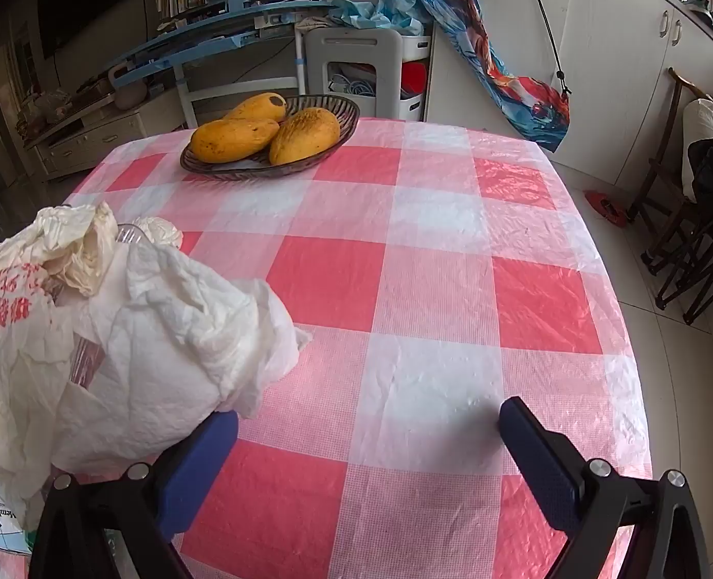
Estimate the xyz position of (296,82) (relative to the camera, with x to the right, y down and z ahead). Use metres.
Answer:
(-0.228, -0.780, 0.991)

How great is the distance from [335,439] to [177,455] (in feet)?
0.180

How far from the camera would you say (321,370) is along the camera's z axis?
118 millimetres

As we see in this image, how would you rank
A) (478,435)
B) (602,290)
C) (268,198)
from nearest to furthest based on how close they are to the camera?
(478,435), (602,290), (268,198)

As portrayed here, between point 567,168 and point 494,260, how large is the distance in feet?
3.771

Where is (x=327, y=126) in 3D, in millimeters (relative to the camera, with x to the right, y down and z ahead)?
(-21, -115, 202)

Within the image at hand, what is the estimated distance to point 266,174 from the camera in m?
0.203

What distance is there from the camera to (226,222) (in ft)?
0.585

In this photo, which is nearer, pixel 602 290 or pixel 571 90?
pixel 602 290

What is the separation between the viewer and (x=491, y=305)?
13.4cm

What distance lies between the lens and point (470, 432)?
3.92 inches

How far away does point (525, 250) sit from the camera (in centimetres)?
15.5

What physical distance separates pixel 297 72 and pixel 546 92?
838 mm

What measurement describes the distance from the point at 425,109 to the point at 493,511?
1.128 m

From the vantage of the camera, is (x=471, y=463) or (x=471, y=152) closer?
(x=471, y=463)

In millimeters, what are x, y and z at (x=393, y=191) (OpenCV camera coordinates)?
(22, -61, 189)

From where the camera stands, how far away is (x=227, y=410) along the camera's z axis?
0.088m

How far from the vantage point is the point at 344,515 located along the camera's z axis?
84 mm

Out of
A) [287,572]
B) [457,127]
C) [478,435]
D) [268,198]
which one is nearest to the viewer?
[287,572]

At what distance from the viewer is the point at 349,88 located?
3.053ft

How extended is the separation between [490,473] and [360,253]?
11.5cm

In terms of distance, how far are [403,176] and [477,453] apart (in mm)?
170
